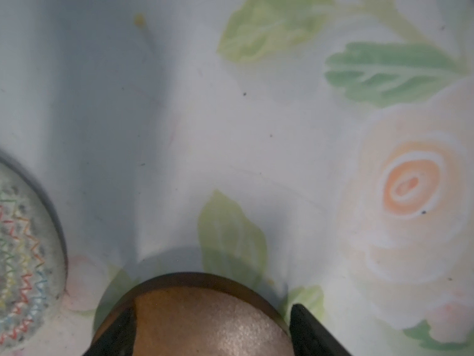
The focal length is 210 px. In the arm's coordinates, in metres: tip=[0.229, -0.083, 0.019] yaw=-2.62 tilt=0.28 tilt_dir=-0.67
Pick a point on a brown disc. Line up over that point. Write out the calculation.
Brown disc: at (209, 328)
Going straight down, the gripper lands at: (210, 313)
Offset right in the image ≈ 0.000 m
Offset up in the image ≈ -0.007 m
Image right, in the arm's axes = (cos(yaw), sin(yaw)) = (cos(-2.62), sin(-2.62)) = (-0.867, -0.498)
Image up, in the arm's axes = (-sin(yaw), cos(yaw)) = (0.498, -0.867)
Move = offset right · image right + offset up · image up = 0.000 · (-0.867, -0.498) + (-0.007) · (0.498, -0.867) = (-0.003, 0.006) m
Goal = tip + move = (0.229, -0.083) + (-0.003, 0.006) = (0.226, -0.077) m
Distance to move = √((-0.003)² + 0.006²) = 0.007 m
Lined up to begin with (within 0.02 m)? 0.007 < 0.02, so yes
